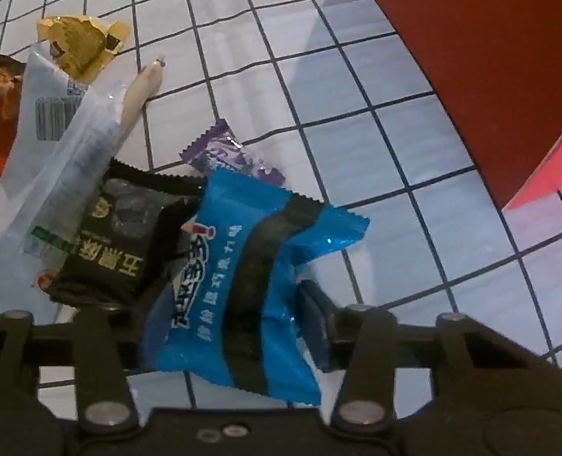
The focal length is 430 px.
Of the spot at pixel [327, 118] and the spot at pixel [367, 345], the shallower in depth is the spot at pixel [367, 345].
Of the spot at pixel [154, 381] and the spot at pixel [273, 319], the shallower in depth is the spot at pixel [273, 319].
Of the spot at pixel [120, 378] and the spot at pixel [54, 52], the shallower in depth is the spot at pixel [120, 378].
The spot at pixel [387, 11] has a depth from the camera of two hundred twenty-seven millimetres.
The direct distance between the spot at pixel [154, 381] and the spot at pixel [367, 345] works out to one hundred eighteen millimetres.
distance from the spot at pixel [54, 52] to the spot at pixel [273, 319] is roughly two hundred millimetres
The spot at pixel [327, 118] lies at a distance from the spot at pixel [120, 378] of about one hundred sixty-nine millimetres.
